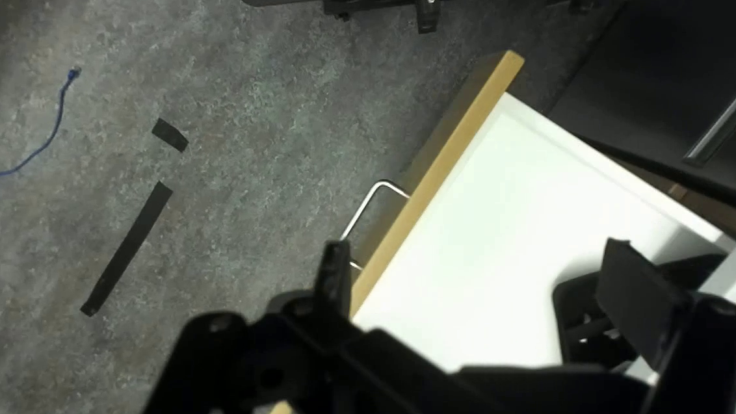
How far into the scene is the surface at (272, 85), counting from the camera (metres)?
1.268 metres
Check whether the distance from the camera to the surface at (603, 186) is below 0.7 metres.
Yes
